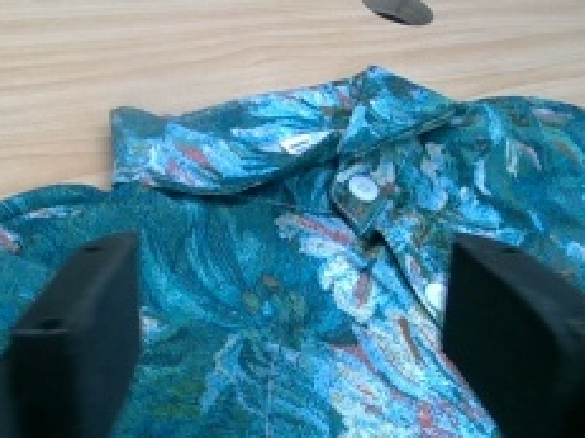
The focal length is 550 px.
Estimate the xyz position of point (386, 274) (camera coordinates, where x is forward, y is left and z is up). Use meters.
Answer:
(0.204, -0.034, -0.021)

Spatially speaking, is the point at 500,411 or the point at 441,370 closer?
the point at 500,411

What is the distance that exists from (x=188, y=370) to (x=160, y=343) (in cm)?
1.1

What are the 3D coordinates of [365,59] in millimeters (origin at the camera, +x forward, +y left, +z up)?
(319, -40, 90)

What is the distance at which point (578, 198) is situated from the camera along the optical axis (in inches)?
10.70

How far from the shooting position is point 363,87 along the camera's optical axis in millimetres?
270

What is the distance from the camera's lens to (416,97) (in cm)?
27.1

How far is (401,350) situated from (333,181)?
0.239ft

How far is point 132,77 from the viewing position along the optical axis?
254mm

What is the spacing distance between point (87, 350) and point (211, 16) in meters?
0.274

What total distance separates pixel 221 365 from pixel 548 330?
0.101 metres

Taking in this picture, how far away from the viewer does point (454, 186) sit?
0.253 metres

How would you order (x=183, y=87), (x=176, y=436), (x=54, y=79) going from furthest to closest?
(x=183, y=87) > (x=54, y=79) > (x=176, y=436)

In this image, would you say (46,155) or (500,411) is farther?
(46,155)

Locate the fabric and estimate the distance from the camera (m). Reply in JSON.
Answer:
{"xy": [259, 269], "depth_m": 0.190}

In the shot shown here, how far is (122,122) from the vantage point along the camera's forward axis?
0.208 metres

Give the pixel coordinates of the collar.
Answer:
[297,140]

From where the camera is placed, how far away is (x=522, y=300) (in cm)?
8.1

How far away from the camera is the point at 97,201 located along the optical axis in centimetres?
17.5
